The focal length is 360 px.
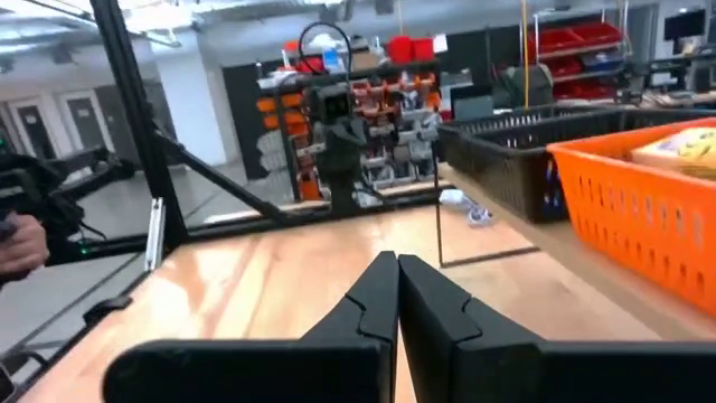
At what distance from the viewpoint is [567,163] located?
21.3 centimetres

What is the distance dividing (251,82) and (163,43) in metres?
1.080

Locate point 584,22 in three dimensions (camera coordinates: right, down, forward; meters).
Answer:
(2.373, -1.907, 3.786)

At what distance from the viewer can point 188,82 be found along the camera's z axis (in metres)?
3.719

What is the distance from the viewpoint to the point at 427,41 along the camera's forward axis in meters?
2.198

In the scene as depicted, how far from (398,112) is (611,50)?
2891mm

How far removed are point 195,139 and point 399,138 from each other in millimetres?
2517

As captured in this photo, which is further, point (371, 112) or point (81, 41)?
point (81, 41)

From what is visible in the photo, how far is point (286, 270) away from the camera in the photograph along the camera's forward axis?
1.893 feet

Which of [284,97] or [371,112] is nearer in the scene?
[371,112]

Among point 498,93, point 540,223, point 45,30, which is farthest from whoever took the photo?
point 45,30

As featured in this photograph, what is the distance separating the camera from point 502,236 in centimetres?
57.9

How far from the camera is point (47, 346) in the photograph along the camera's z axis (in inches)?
18.31

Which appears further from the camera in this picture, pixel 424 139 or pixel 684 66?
pixel 684 66

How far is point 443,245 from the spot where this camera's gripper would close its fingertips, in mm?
490

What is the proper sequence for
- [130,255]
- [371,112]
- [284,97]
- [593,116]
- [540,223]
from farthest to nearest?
[284,97] → [371,112] → [130,255] → [593,116] → [540,223]

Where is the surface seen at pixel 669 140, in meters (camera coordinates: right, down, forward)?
(0.188, -0.038, 0.218)

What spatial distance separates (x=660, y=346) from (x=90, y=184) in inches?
40.04

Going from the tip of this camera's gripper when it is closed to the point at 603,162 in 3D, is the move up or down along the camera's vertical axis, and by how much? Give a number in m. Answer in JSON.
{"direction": "up", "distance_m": 0.039}

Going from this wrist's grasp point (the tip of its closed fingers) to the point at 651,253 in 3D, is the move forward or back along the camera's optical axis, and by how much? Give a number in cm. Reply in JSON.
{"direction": "forward", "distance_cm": 5.9}

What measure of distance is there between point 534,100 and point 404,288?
10.649 feet

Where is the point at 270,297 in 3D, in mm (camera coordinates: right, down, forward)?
(-125, 131, 504)

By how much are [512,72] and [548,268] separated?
9.686 ft

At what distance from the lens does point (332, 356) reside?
35 mm

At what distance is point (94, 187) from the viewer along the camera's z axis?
0.828 m

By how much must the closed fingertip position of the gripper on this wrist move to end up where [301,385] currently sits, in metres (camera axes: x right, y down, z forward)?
(-0.016, 0.000, -0.073)

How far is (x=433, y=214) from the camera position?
720mm
